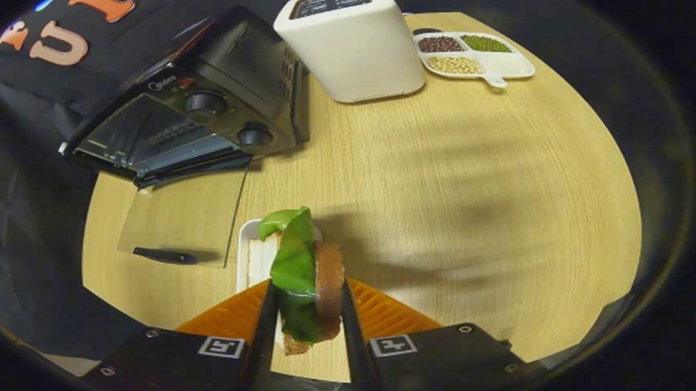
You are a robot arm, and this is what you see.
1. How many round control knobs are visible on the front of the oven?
Two round control knobs are visible.
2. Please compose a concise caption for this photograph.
A gripper handles sandwich ingredients on a wooden table with kitchen appliances.
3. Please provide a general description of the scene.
A gripper with orange and black fingers holds green leaves and a brownish-pink slice above a white tray on a pale wooden table. A black toaster oven with its glass door open stands to the left, and a white appliance stands near the back. Beside the white appliance is a white divided dish containing small beans or grains, and dark fabric surrounds the table.
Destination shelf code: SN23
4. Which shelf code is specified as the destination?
The specified destination shelf code is SN23.
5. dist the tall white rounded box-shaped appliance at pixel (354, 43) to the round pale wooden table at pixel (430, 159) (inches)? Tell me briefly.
About 5.8 inches.
